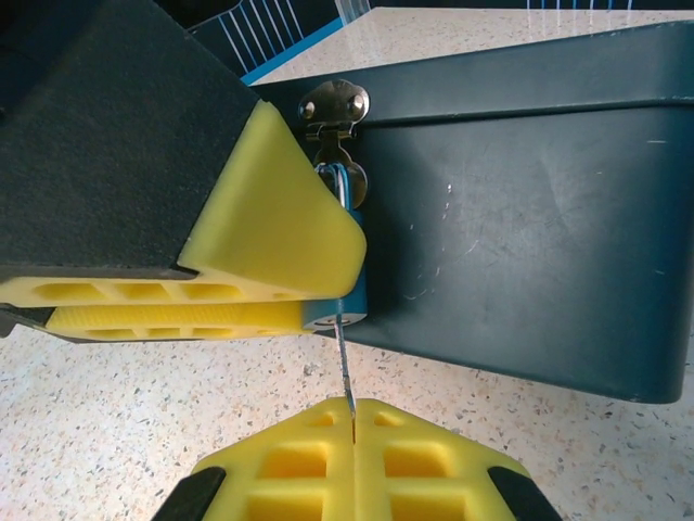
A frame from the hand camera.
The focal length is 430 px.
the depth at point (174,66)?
approximately 7.2 centimeters

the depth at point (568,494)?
approximately 15.3 centimeters

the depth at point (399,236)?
approximately 11.0 centimeters

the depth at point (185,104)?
approximately 7.1 centimeters

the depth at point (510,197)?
approximately 9.6 centimeters

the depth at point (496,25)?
approximately 45.6 centimeters

